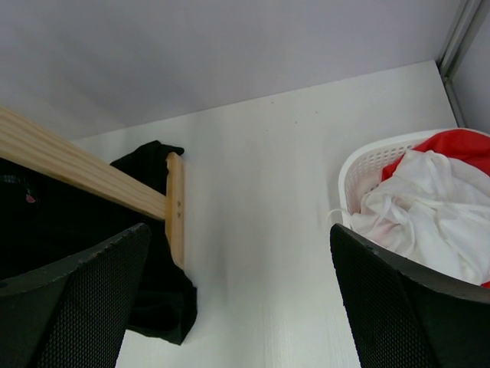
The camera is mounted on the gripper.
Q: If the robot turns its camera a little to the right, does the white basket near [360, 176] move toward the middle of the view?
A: Yes.
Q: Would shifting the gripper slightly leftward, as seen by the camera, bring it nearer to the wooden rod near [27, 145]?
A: Yes.
